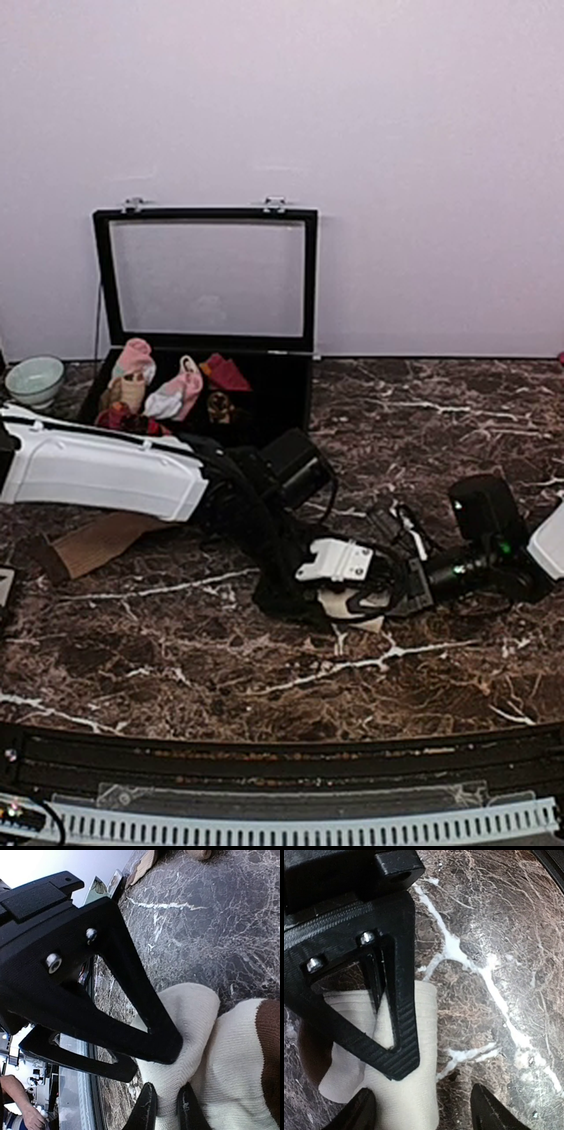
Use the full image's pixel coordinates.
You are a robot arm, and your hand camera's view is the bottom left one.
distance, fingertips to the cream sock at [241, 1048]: 45mm
